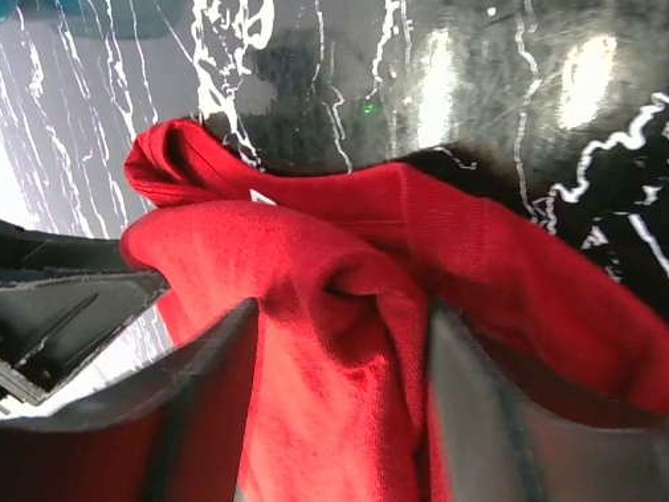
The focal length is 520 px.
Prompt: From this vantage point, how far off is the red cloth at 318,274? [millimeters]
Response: approx. 131 mm

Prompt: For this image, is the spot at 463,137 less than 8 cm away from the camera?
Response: nope

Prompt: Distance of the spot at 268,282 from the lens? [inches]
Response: approx. 6.1 in

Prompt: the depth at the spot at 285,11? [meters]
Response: approx. 0.162 m

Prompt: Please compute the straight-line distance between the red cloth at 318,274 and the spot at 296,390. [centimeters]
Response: approx. 5.6 cm

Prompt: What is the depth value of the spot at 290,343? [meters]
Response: approx. 0.159 m

